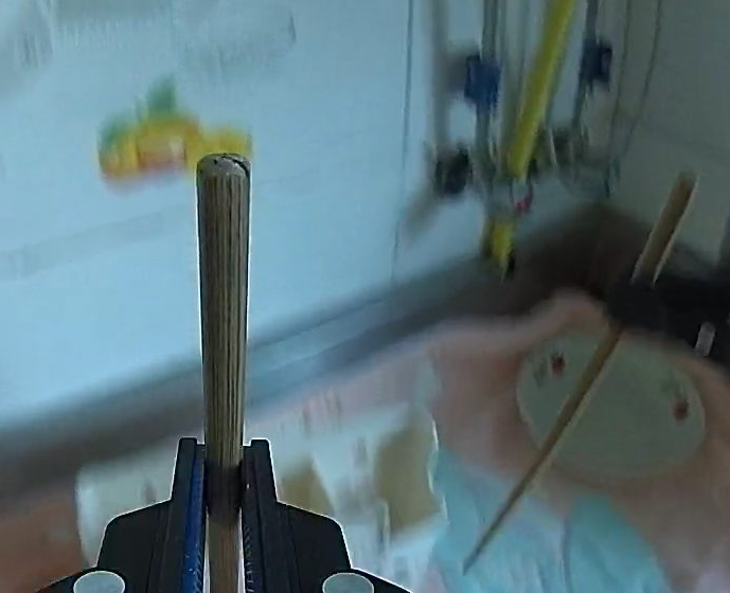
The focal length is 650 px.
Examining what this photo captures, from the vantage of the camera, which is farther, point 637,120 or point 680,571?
point 637,120

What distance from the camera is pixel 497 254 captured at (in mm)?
596

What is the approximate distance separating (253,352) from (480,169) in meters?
0.221

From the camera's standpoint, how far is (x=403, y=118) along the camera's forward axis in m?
0.467

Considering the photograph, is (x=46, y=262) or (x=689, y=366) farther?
(x=689, y=366)

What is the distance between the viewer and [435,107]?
0.485m

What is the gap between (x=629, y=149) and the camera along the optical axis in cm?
67.1

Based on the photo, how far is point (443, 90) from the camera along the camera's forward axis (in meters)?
0.481

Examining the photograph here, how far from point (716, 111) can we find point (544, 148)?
0.667 feet

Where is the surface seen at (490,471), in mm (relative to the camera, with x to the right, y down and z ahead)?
(108, 144, 526)

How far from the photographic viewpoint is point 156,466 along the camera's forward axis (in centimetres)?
32.2

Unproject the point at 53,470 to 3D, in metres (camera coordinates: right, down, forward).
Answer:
(-0.196, 0.114, 0.374)

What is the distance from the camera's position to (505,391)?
1.925 feet

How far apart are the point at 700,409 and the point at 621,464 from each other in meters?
0.104

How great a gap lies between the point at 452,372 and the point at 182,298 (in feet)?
0.882

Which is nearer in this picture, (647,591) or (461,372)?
(647,591)

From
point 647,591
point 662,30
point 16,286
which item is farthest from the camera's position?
point 662,30

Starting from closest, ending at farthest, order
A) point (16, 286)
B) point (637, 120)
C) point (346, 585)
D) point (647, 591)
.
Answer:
1. point (346, 585)
2. point (16, 286)
3. point (647, 591)
4. point (637, 120)

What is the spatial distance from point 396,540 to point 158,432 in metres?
0.180

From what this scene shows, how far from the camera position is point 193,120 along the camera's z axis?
1.180 feet

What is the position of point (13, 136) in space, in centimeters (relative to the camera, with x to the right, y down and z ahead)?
(-17.8, -8.4, 29.3)

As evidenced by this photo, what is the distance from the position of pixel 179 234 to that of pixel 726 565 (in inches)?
19.23

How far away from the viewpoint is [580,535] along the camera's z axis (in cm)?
47.1
